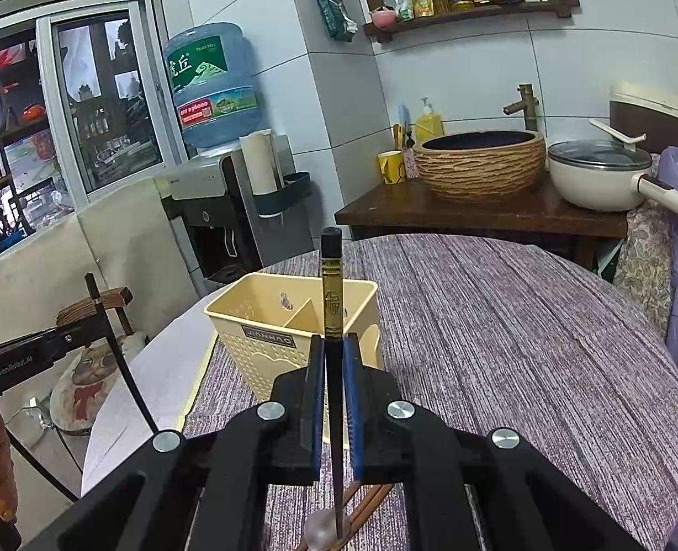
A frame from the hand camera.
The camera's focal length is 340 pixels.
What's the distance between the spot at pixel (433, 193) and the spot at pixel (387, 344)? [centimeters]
64.5 centimeters

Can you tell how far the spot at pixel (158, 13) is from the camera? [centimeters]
82.8 centimeters

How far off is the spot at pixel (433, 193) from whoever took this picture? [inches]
37.1 inches

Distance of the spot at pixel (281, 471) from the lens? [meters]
0.064 meters

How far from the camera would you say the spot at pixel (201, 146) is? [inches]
36.7 inches

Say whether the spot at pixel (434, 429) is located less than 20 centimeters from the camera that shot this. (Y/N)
Y

